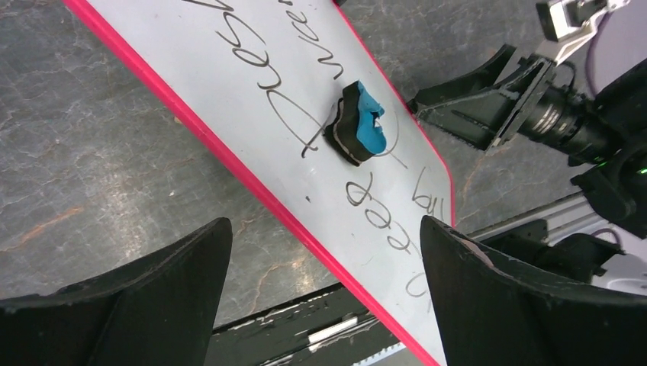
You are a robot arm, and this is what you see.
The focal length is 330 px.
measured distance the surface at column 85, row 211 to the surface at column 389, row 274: 288 mm
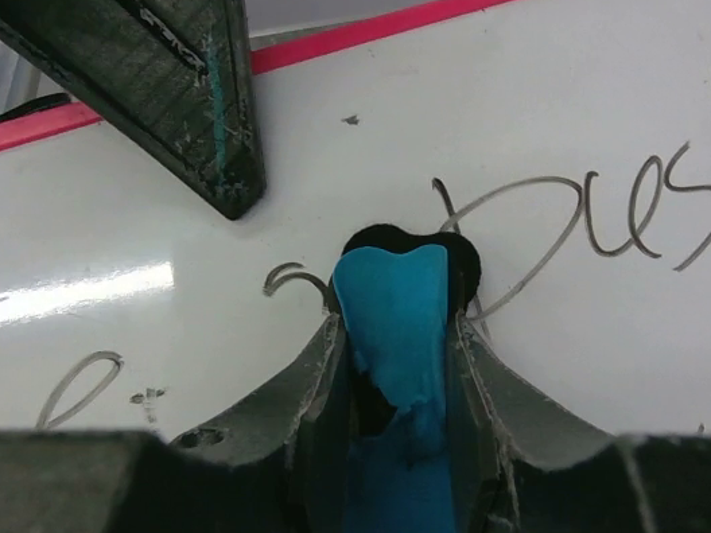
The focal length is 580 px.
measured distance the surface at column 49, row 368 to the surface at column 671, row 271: 169 mm
